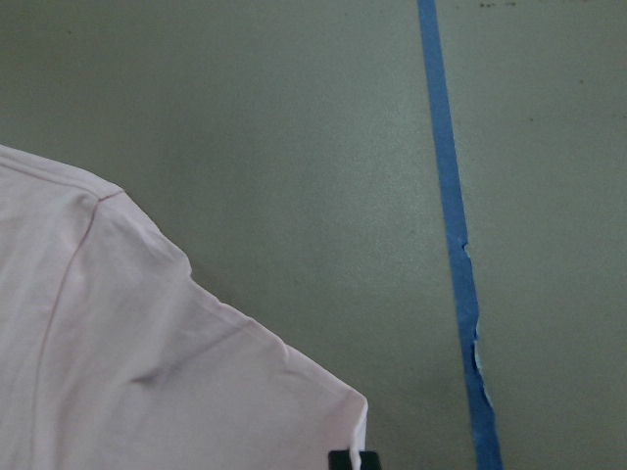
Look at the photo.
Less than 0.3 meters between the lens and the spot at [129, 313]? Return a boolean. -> true
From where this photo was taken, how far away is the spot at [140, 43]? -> about 0.270 meters
